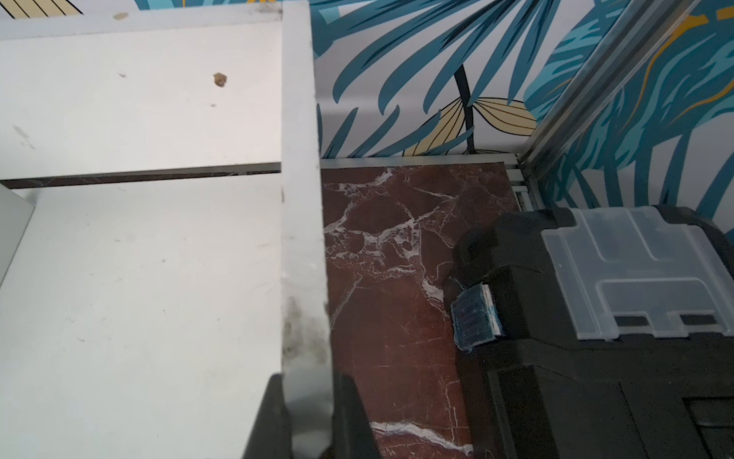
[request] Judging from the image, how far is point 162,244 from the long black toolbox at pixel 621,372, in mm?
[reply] 314 mm.
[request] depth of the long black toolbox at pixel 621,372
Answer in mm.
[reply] 267 mm.
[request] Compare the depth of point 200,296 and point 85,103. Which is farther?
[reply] Point 200,296.
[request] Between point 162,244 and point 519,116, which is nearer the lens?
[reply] Point 162,244.
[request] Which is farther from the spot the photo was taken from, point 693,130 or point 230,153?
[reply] Point 693,130.
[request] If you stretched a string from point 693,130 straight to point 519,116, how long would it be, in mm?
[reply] 186 mm.
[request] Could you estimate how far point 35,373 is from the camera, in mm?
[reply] 155 mm.
